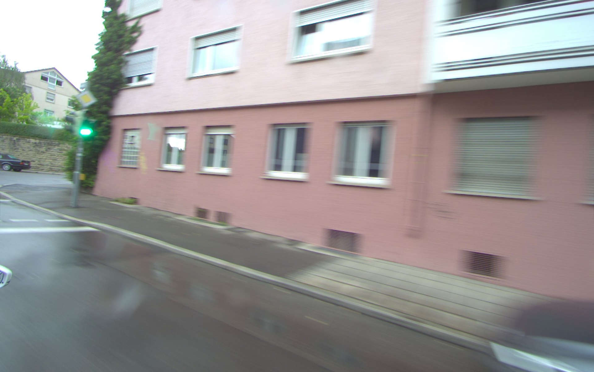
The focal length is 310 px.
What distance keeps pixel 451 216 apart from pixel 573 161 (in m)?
2.20

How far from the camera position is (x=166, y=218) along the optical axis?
9.83m

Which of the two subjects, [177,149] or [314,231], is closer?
[314,231]

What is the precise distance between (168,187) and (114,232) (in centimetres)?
380

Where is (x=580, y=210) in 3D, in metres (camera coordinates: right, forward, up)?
(5.01, 5.42, -0.28)

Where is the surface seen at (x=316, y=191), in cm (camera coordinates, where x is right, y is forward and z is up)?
(49, 804, 7)

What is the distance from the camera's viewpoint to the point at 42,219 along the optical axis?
8277 millimetres

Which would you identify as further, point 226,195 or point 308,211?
point 226,195

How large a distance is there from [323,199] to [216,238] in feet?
9.42

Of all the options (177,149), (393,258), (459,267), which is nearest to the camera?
(459,267)

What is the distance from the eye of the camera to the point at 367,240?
23.9 feet

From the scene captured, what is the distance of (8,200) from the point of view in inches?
424

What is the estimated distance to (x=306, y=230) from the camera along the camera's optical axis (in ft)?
26.6

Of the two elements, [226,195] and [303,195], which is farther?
[226,195]

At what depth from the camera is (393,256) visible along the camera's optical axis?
273 inches

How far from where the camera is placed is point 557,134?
564cm

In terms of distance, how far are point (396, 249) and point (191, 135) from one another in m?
7.62

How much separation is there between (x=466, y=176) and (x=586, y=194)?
1.89 metres

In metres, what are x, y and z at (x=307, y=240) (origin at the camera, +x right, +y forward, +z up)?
(0.23, 8.10, -1.16)

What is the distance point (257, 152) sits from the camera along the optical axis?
909 centimetres

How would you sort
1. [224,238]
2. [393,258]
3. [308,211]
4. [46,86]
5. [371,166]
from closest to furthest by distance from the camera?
1. [393,258]
2. [224,238]
3. [308,211]
4. [371,166]
5. [46,86]

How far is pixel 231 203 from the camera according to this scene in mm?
9524

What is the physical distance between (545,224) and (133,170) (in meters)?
13.0
